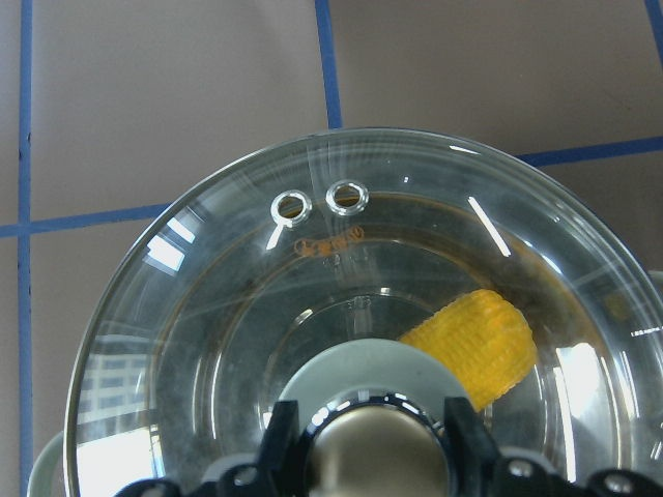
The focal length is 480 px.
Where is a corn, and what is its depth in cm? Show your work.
Pixel: (480, 335)
Edge pixels: (442, 310), (519, 380)
Size in pixels = √((519 - 442)² + (380 - 310)²) = 104 px
True size ≈ 4.9 cm
Distance from the camera = focal length × true size / size in pixels = 480 × 4.9 / 104 = 22.6 cm
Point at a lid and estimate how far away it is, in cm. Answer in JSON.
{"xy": [329, 238], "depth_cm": 22.8}
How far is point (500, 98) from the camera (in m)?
0.339
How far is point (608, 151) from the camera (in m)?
0.326
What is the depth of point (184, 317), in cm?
21.8
